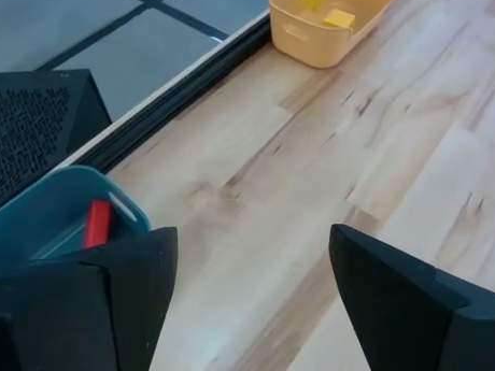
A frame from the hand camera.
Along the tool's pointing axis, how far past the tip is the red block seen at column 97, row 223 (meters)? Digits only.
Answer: 0.144
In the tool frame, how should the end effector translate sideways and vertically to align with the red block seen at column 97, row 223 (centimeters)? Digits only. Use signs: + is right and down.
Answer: -10.6, 6.7
